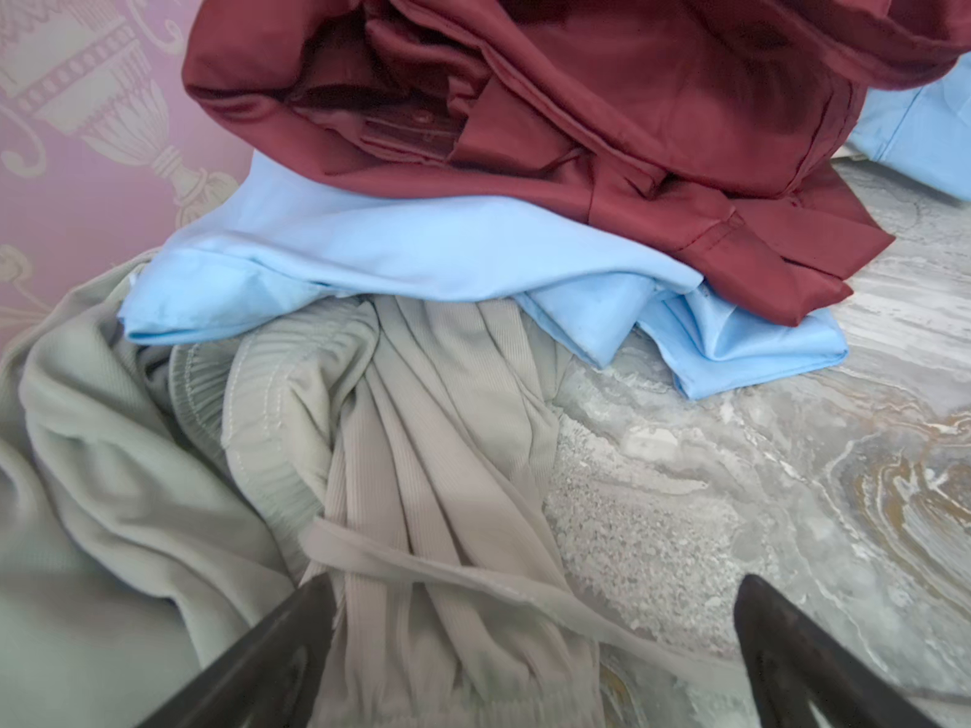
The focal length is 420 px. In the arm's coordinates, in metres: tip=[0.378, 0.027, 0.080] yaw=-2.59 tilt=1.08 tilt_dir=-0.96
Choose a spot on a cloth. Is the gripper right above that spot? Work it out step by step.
Cloth: pixel (606, 111)
Going straight down, the gripper lands at: (541, 614)
Gap right in the image ≈ 0.035 m
Gap up in the image ≈ 0.170 m
Image right, in the arm's axes = (cos(yaw), sin(yaw)) = (cos(-2.59), sin(-2.59)) = (-0.852, -0.524)
Image up, in the arm's axes = (-sin(yaw), cos(yaw)) = (0.524, -0.852)
Move = gap right × image right + gap up × image up = 0.035 × (-0.852, -0.524) + 0.170 × (0.524, -0.852) = (0.059, -0.163) m
Goal = tip + move = (0.378, 0.027) + (0.059, -0.163) = (0.437, -0.136) m
Distance to move = √(0.059² + (-0.163)²) = 0.173 m
Lined up (within 0.02 m)? 0.173 ≥ 0.02, so no
